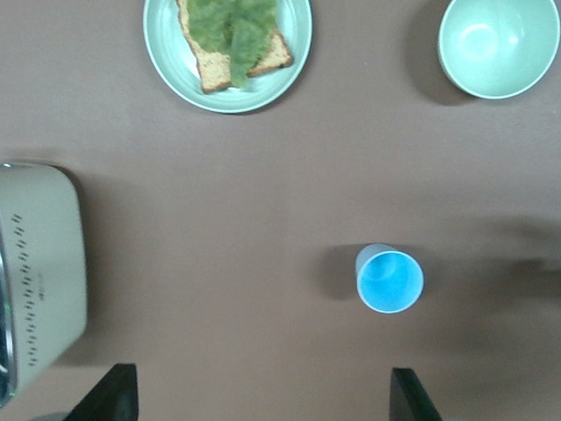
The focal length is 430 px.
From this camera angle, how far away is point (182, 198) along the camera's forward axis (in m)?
0.58

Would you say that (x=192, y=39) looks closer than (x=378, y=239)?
Yes

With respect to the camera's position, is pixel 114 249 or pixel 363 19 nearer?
pixel 363 19

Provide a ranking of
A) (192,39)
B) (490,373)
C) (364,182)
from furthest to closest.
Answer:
1. (490,373)
2. (364,182)
3. (192,39)

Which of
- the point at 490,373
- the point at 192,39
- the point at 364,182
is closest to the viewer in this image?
the point at 192,39

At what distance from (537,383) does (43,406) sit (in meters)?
0.73

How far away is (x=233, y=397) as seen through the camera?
0.62 meters

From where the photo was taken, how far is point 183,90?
0.54 meters

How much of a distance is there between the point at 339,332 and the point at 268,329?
101 mm

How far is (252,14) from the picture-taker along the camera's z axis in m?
0.51

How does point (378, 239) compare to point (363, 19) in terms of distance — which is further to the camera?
point (378, 239)

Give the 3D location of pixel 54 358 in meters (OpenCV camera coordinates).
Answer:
(-0.275, 0.181, 0.520)

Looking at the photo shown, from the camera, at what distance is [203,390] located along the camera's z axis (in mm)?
622

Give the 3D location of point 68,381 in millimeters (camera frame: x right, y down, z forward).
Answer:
(-312, 252, 625)

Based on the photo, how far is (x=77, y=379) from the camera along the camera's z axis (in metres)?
0.62

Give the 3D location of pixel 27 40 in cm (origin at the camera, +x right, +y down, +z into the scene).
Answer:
(-31.7, -21.2, 55.1)

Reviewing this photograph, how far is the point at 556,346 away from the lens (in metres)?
0.60

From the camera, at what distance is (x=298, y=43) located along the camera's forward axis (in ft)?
1.74

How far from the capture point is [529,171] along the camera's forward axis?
1.835ft

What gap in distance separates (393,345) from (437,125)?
30.9 cm

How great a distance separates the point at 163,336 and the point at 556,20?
0.63 meters

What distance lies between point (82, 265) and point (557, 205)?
0.64m

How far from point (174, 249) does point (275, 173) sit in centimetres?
17.3
